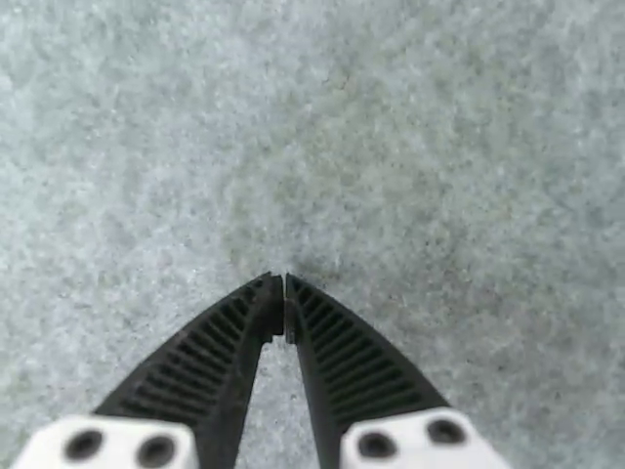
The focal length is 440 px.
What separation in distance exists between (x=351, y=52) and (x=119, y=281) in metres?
0.091

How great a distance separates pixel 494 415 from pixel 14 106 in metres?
0.161

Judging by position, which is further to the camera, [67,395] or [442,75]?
[67,395]

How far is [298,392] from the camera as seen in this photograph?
131 millimetres

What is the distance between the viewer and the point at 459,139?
116mm

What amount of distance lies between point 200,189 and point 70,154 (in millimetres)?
37

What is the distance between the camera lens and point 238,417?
0.312 feet

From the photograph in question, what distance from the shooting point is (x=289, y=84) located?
11.7 centimetres

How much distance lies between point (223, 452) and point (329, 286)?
0.053m

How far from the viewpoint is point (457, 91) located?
0.114 meters

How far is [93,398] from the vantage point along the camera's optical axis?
13.6cm

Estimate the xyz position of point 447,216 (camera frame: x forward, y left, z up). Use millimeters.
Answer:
(119, -38, 3)

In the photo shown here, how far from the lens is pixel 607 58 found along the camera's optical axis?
109 mm

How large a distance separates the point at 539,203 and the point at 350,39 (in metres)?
0.065

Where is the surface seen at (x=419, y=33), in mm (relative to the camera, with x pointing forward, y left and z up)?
(112, -28, 49)

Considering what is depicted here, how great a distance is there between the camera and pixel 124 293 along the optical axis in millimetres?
130

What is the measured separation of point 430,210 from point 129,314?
0.091 metres

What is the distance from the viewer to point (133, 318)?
0.131 meters

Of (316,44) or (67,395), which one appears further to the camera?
(67,395)

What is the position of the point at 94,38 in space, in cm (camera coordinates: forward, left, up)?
(11.8, 5.7, 5.0)
